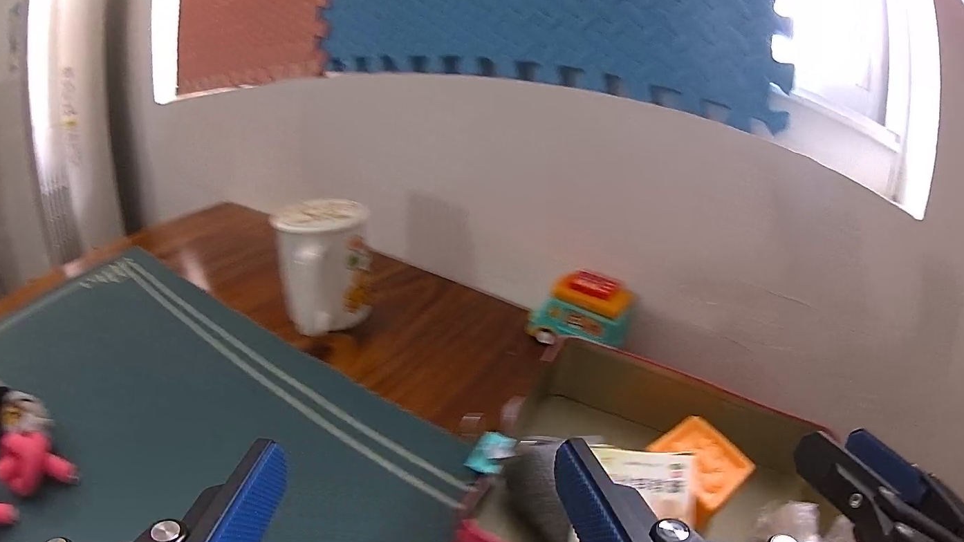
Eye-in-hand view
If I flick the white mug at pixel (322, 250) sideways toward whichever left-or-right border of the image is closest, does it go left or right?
Left.
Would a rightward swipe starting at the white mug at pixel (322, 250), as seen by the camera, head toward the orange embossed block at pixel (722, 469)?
Yes.
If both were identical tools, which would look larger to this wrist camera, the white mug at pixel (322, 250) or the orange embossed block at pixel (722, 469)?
The orange embossed block.
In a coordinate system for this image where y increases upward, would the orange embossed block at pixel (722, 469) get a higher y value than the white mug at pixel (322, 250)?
No.
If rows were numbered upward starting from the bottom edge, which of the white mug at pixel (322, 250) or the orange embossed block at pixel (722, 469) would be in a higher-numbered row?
The white mug.
